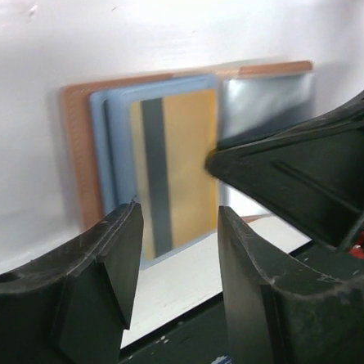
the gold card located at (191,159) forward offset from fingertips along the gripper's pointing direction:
0.049 metres.
